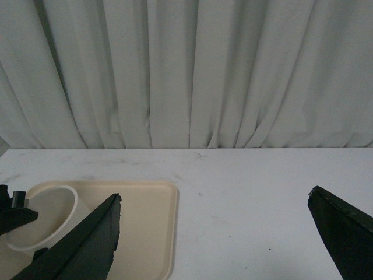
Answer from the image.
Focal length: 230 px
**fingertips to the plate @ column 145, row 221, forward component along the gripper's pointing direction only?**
20.6 centimetres

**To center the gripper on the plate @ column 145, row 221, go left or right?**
left

